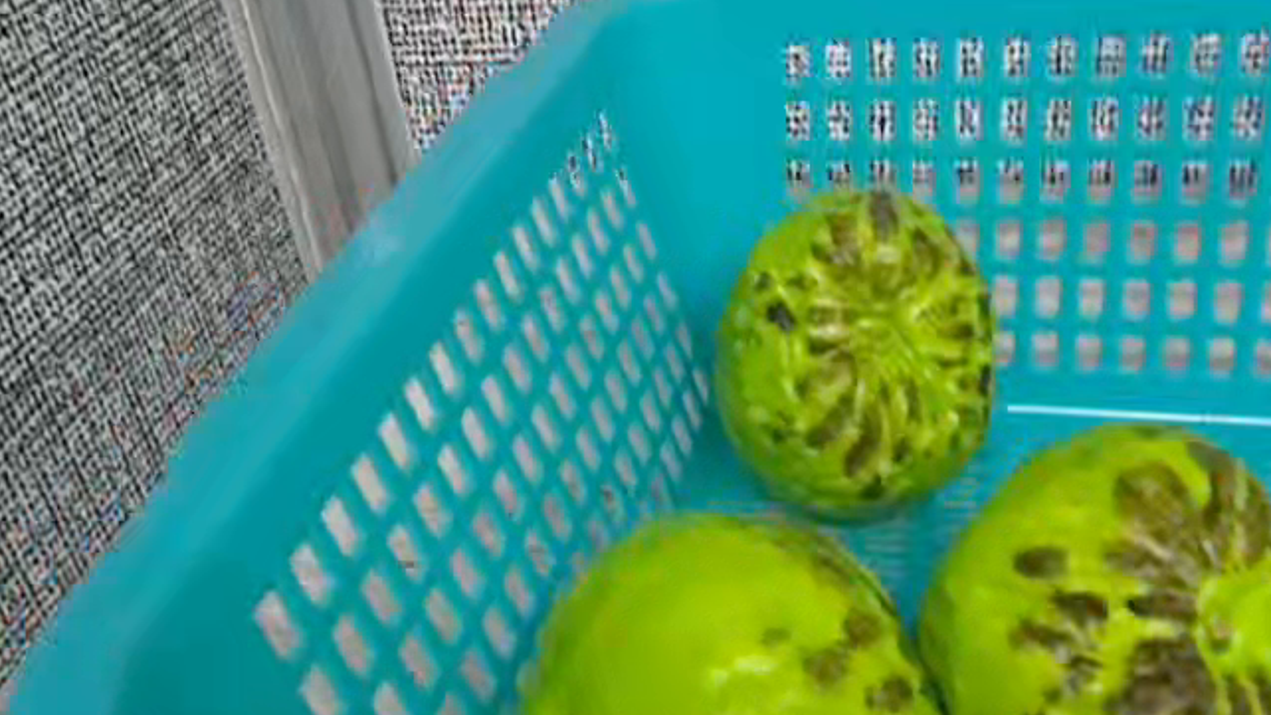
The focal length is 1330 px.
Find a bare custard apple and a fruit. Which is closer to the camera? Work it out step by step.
Bare custard apple: at (858, 329), depth ≈ 28.3 cm
Fruit: at (1135, 634), depth ≈ 20.1 cm
Depths: 20.1 < 28.3
Closer to the camera: fruit
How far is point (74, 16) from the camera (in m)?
0.408
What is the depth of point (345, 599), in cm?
20.0
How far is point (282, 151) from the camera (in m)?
0.504
